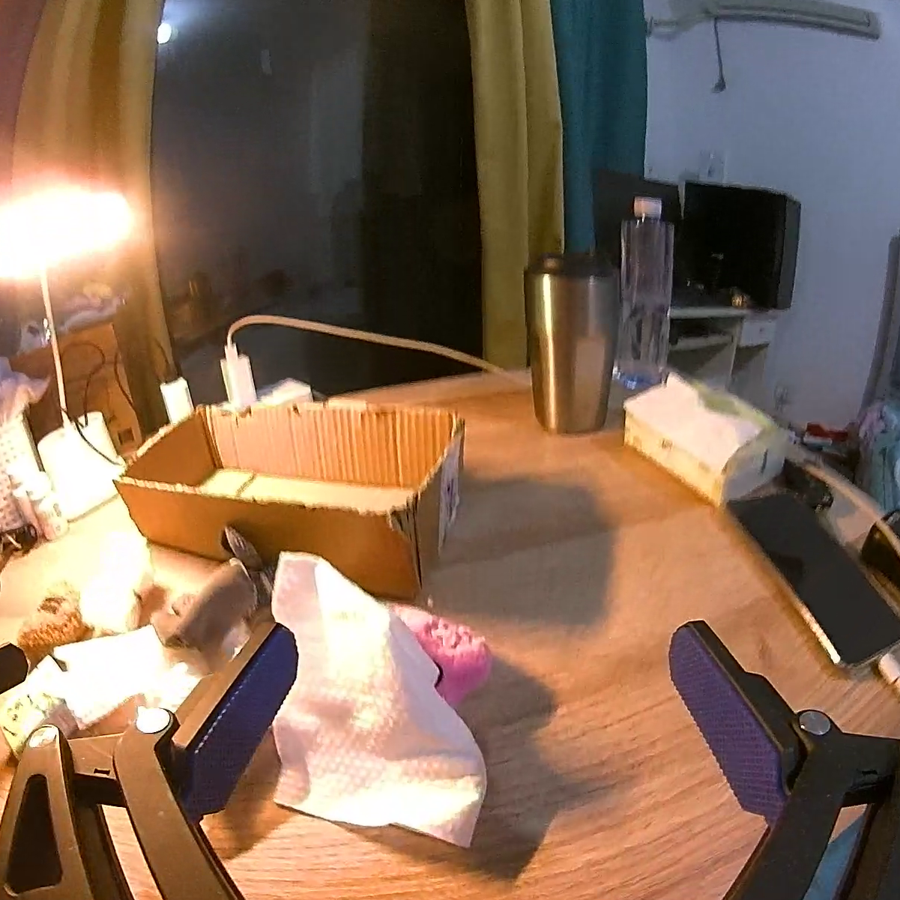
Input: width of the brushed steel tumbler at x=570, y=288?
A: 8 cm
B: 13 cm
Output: A
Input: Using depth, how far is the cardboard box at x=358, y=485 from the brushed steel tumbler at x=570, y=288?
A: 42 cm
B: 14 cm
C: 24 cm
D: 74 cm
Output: C
